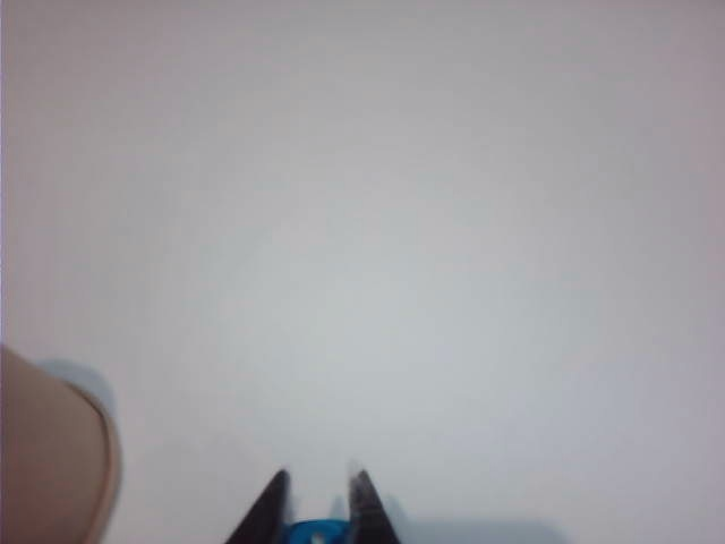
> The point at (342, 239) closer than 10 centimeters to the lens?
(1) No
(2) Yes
1
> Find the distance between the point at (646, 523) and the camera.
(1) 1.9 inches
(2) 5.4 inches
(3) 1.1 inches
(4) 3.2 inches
2
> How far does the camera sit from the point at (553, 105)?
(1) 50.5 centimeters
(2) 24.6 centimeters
2
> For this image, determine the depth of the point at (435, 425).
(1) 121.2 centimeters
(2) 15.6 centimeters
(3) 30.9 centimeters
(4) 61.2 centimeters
2
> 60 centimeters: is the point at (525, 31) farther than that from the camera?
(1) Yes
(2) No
2
